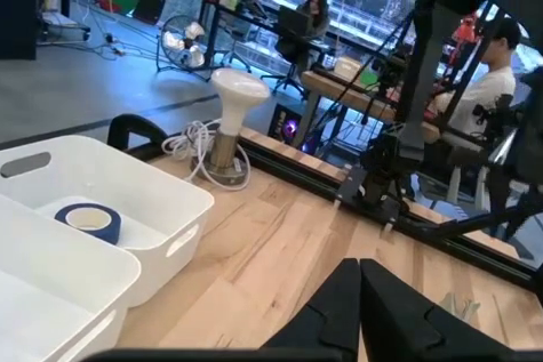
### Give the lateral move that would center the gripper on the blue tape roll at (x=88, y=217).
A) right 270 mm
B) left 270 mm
B

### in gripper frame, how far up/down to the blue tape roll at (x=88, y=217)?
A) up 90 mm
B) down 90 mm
B

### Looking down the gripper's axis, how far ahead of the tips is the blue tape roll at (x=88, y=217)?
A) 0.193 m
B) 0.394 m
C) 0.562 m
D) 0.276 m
D

